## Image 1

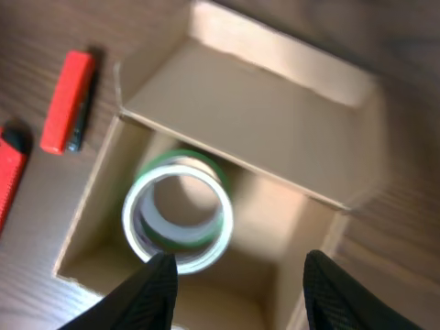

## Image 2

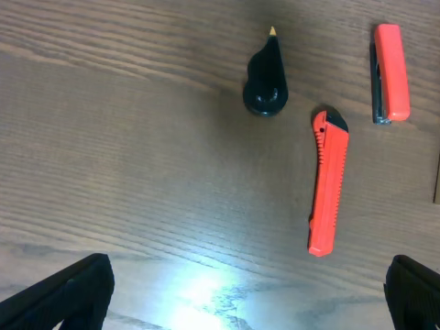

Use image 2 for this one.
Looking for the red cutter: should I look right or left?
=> Right.
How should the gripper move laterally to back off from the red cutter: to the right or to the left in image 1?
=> Right.
